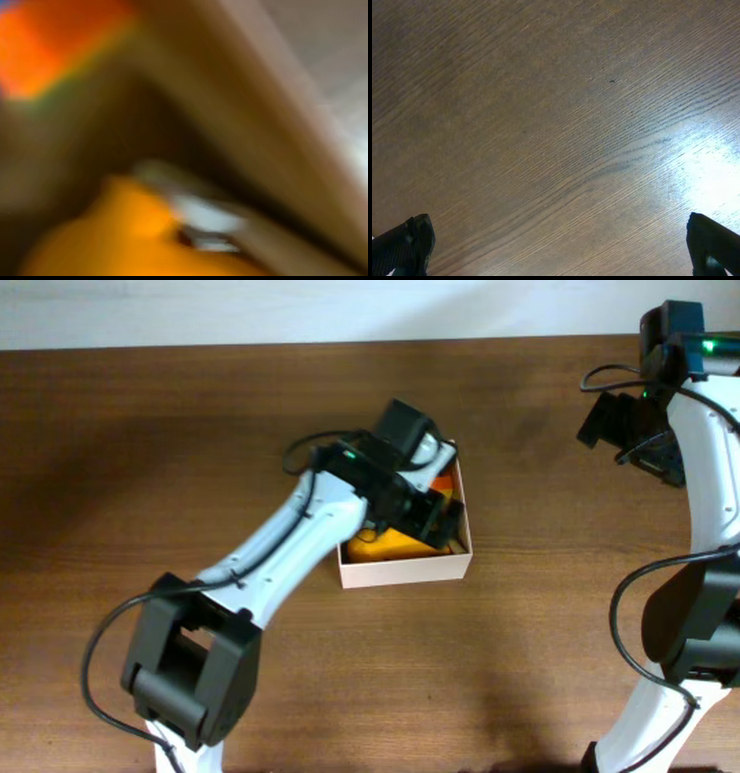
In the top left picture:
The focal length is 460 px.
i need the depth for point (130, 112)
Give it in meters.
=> 0.201
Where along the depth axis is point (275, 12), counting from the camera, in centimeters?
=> 22.7
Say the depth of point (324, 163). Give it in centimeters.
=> 12.1
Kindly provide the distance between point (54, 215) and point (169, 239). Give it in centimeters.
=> 6.4
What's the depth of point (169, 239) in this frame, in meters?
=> 0.149
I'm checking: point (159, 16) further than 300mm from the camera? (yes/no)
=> No.
